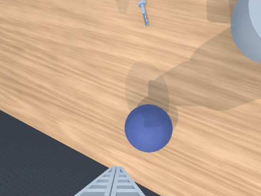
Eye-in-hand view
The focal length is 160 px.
the bolt at (142,6) observed depth	8.0 inches
closest between pixel (174,64) and the ball at (148,128)	the ball at (148,128)
nearer of pixel (153,192) and pixel (193,46)	pixel (193,46)
